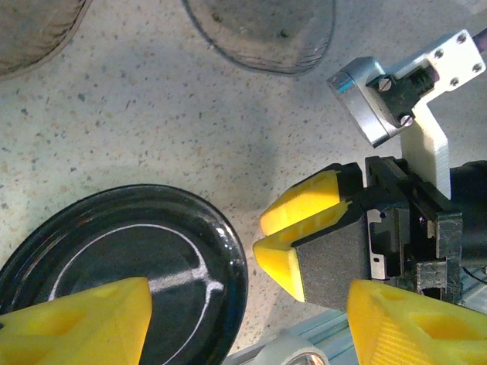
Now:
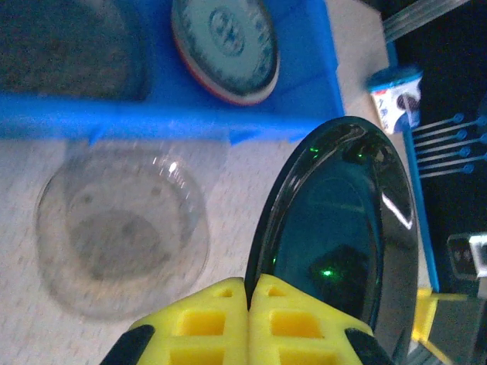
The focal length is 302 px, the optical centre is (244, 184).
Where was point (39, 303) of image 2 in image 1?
[159, 21]
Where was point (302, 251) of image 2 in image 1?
moved
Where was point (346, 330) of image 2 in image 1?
on the gripper
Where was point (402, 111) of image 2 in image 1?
out of view
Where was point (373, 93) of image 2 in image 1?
out of view
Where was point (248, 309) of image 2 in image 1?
on the gripper
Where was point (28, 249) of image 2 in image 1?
out of view
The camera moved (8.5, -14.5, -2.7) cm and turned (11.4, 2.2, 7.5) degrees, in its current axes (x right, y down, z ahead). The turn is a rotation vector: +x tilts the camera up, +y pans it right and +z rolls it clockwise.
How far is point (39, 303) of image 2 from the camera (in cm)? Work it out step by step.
In image 1: (159, 21)
Lens distortion: small
Corrected for the turn = (159, 21) rotated by (-11.4, -2.2, -7.5) degrees = (138, 102)
Parallax in y = 102 − 303 = -201 px
Pixels from centre = 102 − 184 = -82 px
Depth = (focal length × move down − pixels from centre × move ahead) / parallax = (302 × (-14.5) − (-82) × (-2.7)) / (-201) = (-4379 − 221.4) / (-201) = -4600.4 / (-201) = 22.9 cm
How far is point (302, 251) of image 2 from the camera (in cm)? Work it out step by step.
In image 1: it moved, so can't triangulate
Estimated depth ≈ 13.8 cm
